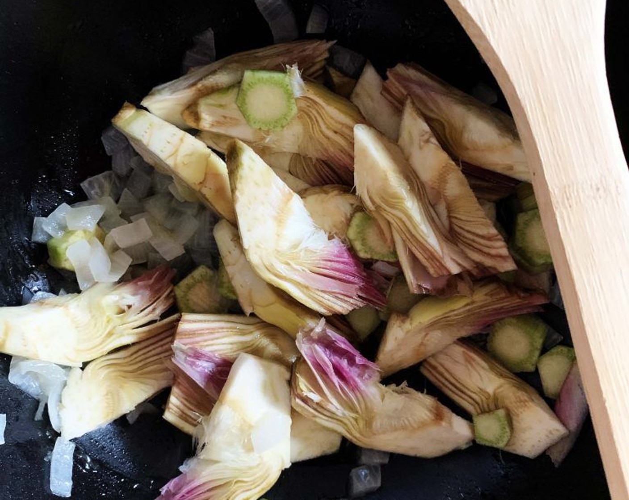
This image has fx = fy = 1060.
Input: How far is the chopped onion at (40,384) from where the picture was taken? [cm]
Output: The estimated depth of the chopped onion at (40,384) from the camera is 29.5 centimetres.
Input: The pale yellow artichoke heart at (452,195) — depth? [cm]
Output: The depth of the pale yellow artichoke heart at (452,195) is 28.1 centimetres.
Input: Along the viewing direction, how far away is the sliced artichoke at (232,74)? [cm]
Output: The distance from the camera to the sliced artichoke at (232,74) is 29.4 centimetres.
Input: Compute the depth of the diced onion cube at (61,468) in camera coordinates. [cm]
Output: As far as I can tell, the diced onion cube at (61,468) is 29.3 centimetres from the camera.
